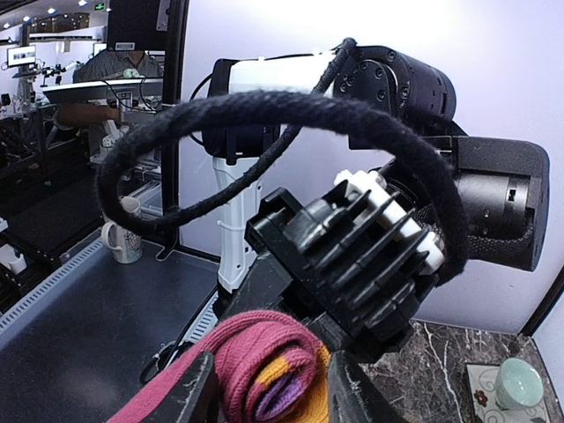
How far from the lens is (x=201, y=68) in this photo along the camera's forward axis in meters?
0.55

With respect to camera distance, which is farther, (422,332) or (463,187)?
(422,332)

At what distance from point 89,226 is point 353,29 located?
825 millimetres

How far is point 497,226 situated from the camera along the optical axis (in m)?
0.12

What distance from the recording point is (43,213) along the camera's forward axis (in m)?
2.11

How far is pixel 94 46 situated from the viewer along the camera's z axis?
319.9 cm

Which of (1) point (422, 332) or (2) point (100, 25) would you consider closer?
(1) point (422, 332)

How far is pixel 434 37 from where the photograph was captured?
42.0cm

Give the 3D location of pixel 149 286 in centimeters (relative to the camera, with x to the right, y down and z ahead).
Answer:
(-26.9, 16.2, 60.5)

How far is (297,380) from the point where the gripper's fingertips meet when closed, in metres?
0.01

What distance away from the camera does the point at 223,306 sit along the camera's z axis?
454 millimetres

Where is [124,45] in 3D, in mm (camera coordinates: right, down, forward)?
(-374, -419, 618)

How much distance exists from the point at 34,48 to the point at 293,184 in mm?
3850

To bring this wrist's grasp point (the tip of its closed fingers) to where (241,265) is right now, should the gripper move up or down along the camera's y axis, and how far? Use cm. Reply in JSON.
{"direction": "down", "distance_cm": 2.5}

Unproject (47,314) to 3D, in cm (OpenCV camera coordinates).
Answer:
(-46.0, 20.8, 47.1)

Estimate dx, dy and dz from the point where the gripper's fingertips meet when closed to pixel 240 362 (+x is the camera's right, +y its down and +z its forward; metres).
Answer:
(-0.011, -0.004, -0.005)

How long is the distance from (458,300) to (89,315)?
82.3 cm

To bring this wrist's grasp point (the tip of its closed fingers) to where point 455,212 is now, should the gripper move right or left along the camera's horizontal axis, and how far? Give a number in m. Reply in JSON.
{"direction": "right", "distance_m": 0.038}

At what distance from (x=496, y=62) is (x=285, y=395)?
2.012 feet

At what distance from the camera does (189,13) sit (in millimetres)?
504

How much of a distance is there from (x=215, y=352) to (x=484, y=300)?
0.76 meters

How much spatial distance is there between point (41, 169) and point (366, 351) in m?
3.81

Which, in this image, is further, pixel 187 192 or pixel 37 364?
pixel 187 192

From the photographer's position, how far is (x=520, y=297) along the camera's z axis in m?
0.57

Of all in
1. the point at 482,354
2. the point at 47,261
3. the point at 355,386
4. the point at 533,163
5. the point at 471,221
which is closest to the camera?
the point at 355,386

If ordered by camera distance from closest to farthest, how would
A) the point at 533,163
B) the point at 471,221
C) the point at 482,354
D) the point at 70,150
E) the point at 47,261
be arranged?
the point at 533,163 → the point at 471,221 → the point at 482,354 → the point at 47,261 → the point at 70,150

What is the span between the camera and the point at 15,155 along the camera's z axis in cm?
249.9
